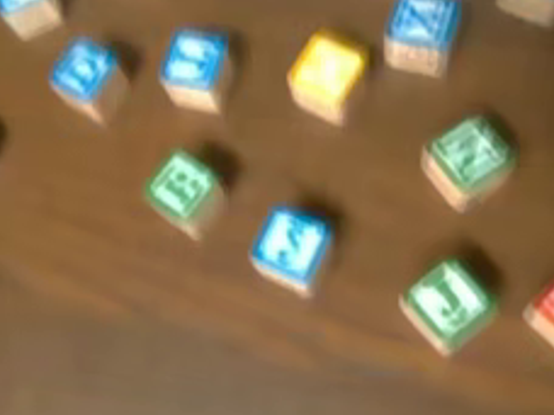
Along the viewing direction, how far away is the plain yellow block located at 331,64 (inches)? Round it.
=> ~16 inches.
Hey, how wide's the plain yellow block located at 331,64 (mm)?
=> ~33 millimeters.
